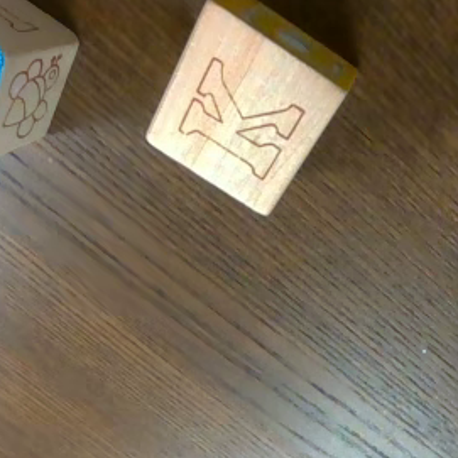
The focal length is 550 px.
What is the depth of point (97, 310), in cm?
17.4
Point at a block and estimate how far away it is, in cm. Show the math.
Pixel: (259, 87)
Endpoints: (181, 58), (313, 143)
Size in the image = √((313 - 181)² + (143 - 58)²) = 157 px
True size ≈ 3.0 cm
Distance = focal length × true size / size in the image = 550 × 3.0 / 157 = 10.5 cm
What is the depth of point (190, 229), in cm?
15.4
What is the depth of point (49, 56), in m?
0.126
